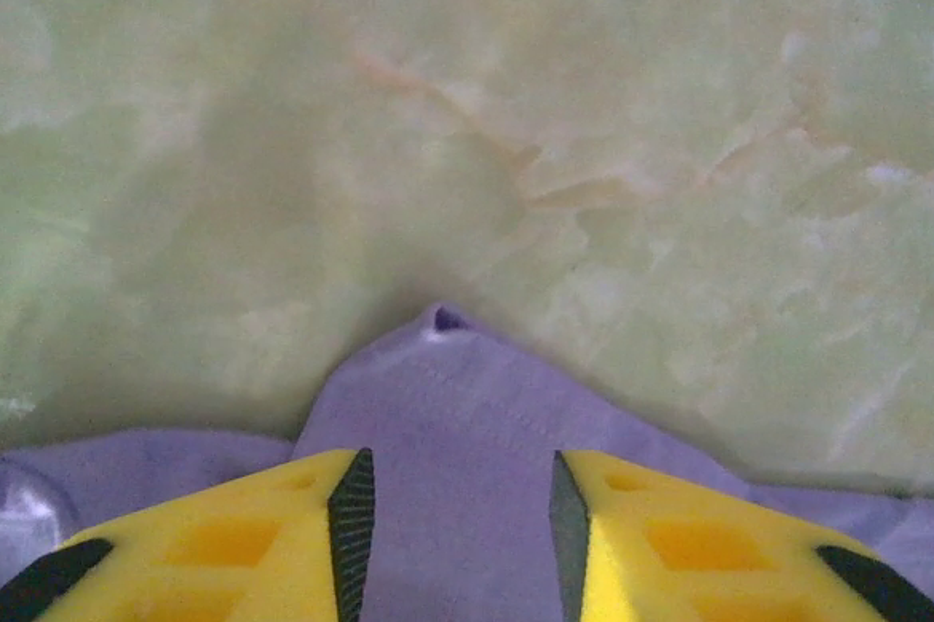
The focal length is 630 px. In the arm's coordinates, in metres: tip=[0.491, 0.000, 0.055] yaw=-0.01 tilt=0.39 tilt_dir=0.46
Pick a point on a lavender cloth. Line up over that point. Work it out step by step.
Lavender cloth: at (462, 413)
Where the gripper would land: (402, 339)
Error right in the image ≈ 0.013 m
Error up in the image ≈ -0.022 m
Image right, in the arm's axes = (cos(yaw), sin(yaw)) = (cos(-0.01), sin(-0.01)) = (1.000, -0.010)
Image up, in the arm's axes = (-sin(yaw), cos(yaw)) = (0.010, 1.000)
Move = error right × image right + error up × image up = 0.013 × (1.000, -0.010) + (-0.022) × (0.010, 1.000) = (0.013, -0.022) m
Goal = tip + move = (0.491, 0.000) + (0.013, -0.022) = (0.504, -0.022) m
Length of the move = √(0.013² + (-0.022)²) = 0.026 m
Lined up before moving (within 0.02 m)? 0.026 ≥ 0.02, so no
